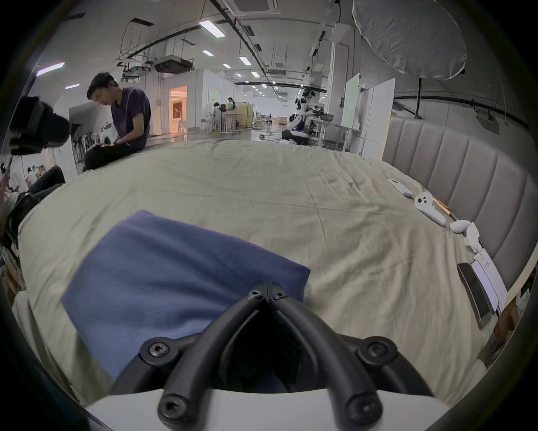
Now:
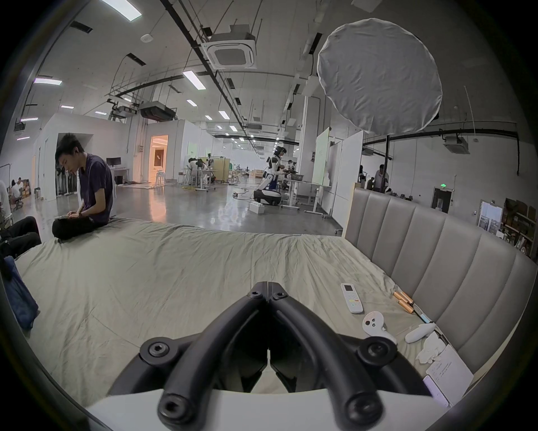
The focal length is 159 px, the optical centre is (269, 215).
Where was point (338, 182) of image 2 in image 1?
[368, 127]
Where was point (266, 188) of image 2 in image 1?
[294, 129]
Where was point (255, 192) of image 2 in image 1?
[283, 133]
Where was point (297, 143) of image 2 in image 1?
[323, 90]
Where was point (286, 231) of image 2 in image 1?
hidden
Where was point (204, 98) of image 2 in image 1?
[221, 47]
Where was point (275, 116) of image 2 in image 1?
[300, 63]
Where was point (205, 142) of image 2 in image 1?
[226, 90]
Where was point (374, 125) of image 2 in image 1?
[407, 66]
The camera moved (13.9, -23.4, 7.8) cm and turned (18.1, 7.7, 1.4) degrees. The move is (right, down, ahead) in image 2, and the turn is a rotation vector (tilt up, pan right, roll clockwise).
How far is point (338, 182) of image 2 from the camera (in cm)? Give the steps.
Same point in image 1: (368, 127)
Lens distortion: too large to triangulate
Estimated depth ≈ 310.1 cm
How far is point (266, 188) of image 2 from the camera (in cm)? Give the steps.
Same point in image 1: (294, 129)
Lens distortion: too large to triangulate
Estimated depth ≈ 414.4 cm
